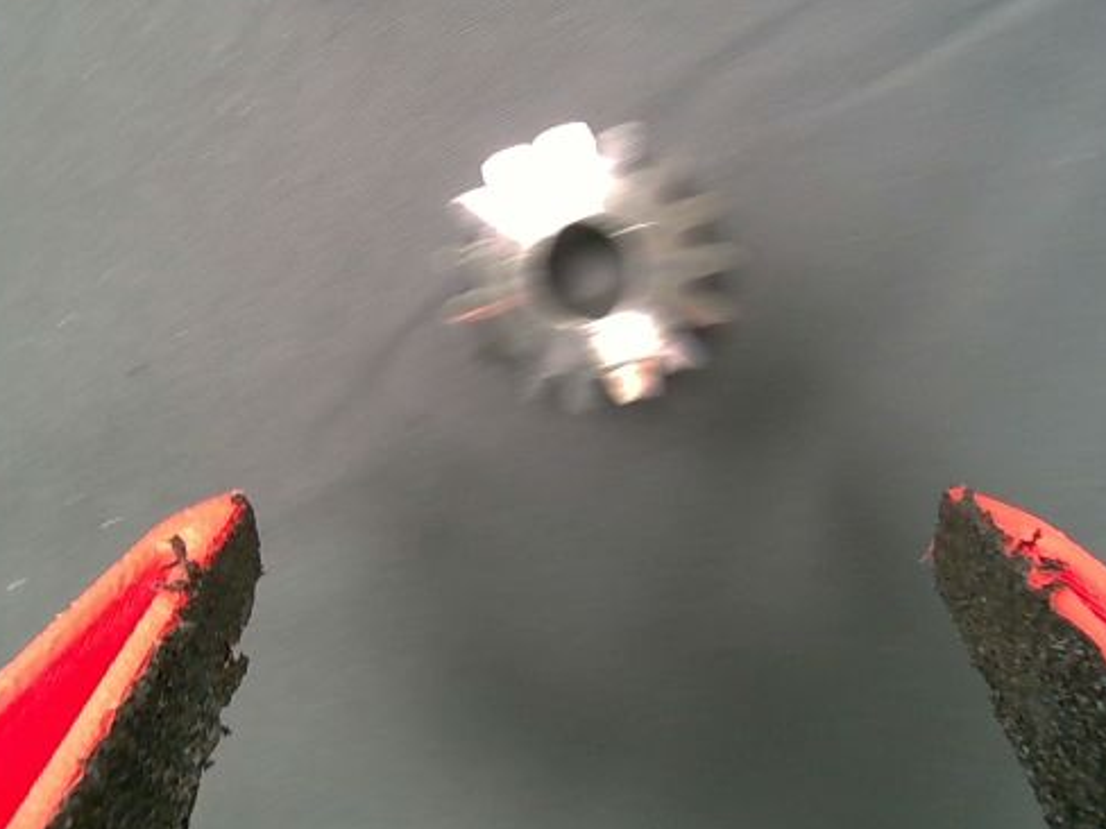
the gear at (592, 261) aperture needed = 2.0 inches
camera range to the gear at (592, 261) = 6.0 inches
